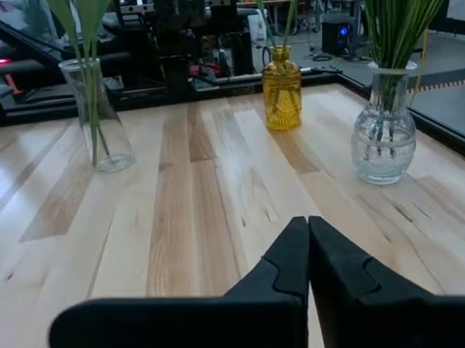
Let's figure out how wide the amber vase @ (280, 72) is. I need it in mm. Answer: 62 mm.
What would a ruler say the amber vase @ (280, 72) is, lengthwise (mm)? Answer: 133 mm.
